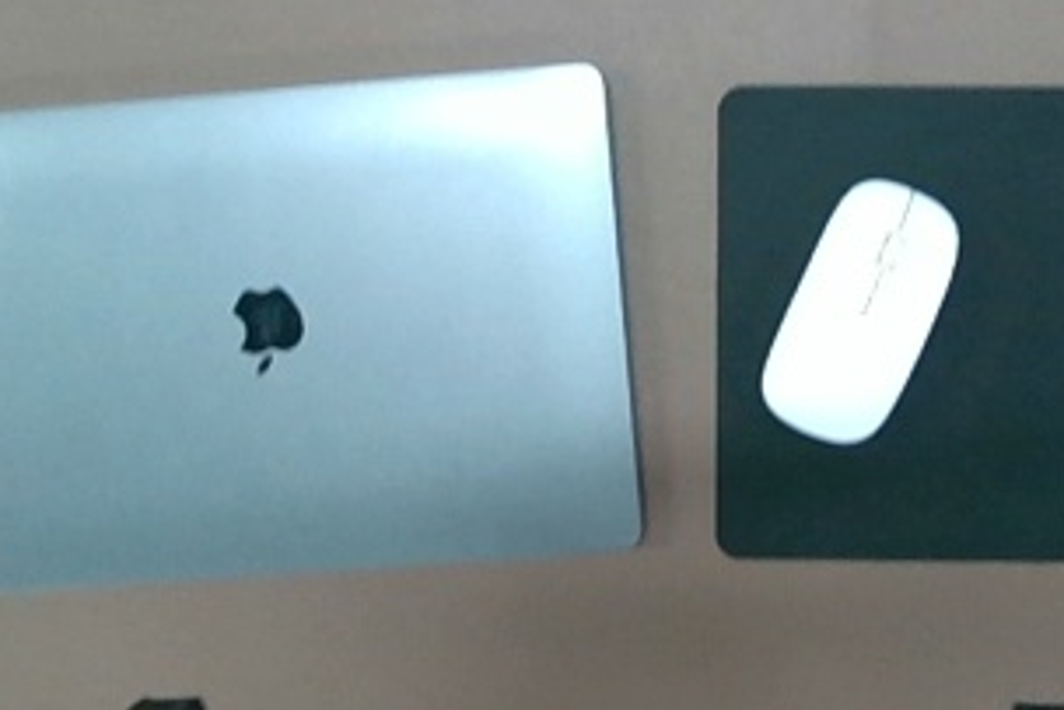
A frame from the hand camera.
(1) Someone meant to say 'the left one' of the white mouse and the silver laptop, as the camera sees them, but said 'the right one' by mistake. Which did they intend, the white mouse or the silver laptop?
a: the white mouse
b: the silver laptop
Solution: b
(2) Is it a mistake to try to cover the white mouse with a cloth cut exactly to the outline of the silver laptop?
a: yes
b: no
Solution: b
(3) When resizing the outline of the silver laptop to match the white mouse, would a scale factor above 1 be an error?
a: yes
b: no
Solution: a
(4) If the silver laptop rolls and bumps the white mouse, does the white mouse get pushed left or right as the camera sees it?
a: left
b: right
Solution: b
